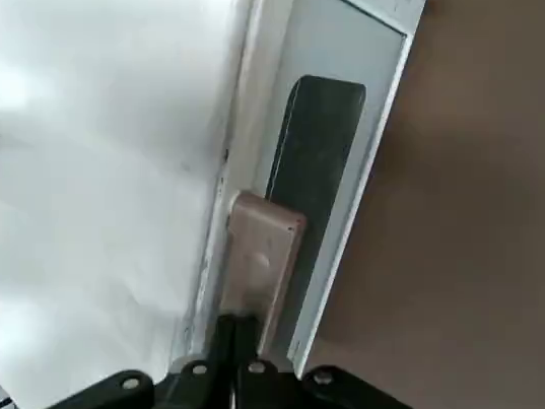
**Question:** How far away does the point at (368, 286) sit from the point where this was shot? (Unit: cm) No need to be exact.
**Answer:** 32 centimetres

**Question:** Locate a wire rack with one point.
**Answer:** I'd need a view that shows the wire rack, and this one doesn't.

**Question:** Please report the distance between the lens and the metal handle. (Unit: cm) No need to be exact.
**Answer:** 14 centimetres

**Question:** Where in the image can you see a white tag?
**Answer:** I can't see the white tag here.

